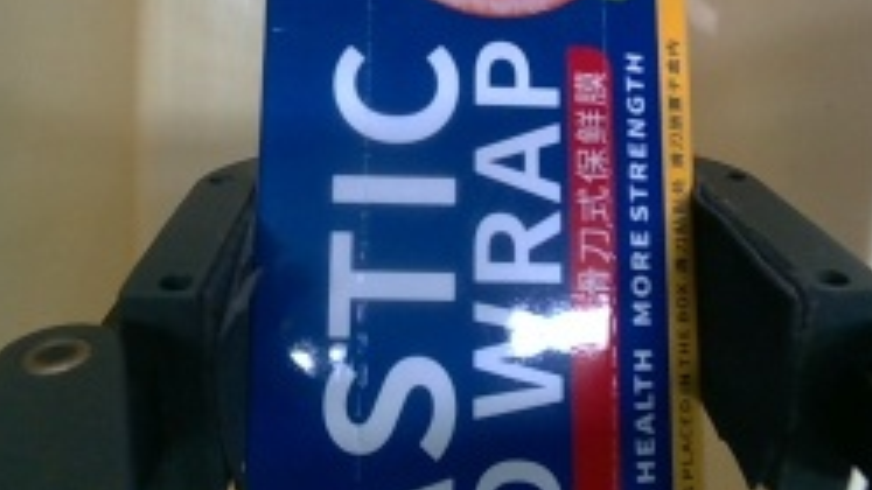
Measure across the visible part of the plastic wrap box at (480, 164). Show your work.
Physical size ≈ 5.1 cm
Edge pixels: (260, 164), (688, 164)
Apparent size = 688 - 260 = 428 px
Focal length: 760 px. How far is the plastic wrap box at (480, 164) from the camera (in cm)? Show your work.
Depth = focal length * physical size / apparent size = 760 * 5.1 / 428 = 9.1 cm
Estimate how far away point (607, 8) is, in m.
0.093
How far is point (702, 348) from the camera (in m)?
0.088
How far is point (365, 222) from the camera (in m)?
0.088
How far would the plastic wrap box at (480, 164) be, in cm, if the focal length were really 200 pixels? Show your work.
Depth = focal length * physical size / apparent size = 200 * 5.1 / 428 = 2.4 cm
